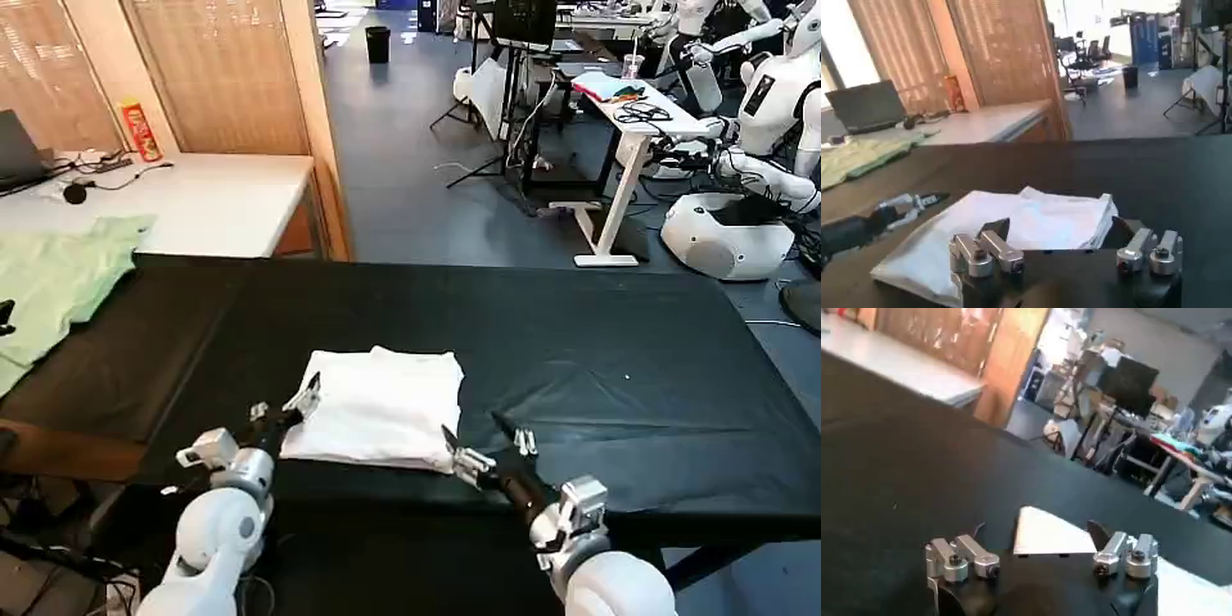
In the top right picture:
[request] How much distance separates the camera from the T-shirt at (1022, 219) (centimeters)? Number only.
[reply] 42.5
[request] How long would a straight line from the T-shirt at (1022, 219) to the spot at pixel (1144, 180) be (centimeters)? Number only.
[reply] 23.0
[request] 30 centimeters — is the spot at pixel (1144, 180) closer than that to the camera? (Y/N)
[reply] N
